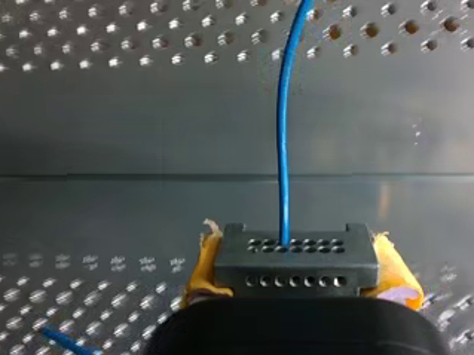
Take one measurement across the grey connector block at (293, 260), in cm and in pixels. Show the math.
Physical span ≈ 4.1 cm
Edge pixels: (216, 260), (376, 260)
Span in pixels = 376 - 216 = 160 px
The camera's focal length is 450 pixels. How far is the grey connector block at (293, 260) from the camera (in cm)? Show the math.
Distance from the camera = focal length · physical span / span in pixels = 450 · 4.1 / 160 = 11.5 cm
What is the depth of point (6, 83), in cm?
28.4
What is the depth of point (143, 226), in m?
0.278
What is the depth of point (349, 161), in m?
0.250
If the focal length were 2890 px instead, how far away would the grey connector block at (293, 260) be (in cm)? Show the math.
Distance from the camera = focal length · physical span / span in pixels = 2890 · 4.1 / 160 = 74.1 cm
